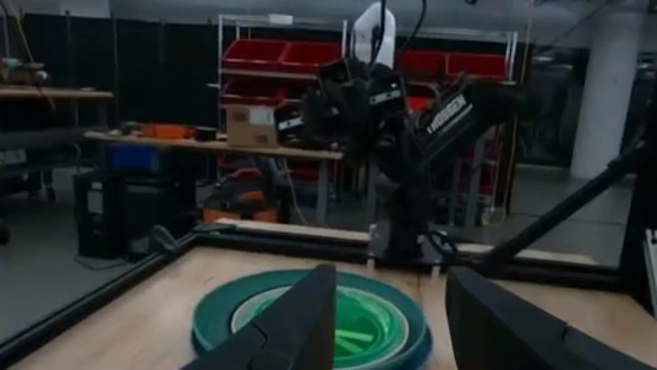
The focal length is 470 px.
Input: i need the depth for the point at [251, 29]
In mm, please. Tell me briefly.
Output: The point at [251, 29] appears at a camera distance of 4939 mm.
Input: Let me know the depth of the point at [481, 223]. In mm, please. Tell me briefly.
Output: Seen from the camera, the point at [481, 223] lies at a depth of 3742 mm.
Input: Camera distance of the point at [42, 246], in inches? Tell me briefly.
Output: In this image, the depth of the point at [42, 246] is roughly 131.8 in.
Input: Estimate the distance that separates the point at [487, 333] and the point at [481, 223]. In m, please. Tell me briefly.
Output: Measured point to point, the point at [487, 333] and the point at [481, 223] are 3.873 m apart.
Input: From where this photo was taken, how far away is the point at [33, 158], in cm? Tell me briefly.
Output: The camera sees the point at [33, 158] at a depth of 400.2 cm.
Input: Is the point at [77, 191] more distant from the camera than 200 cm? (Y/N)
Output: Y.
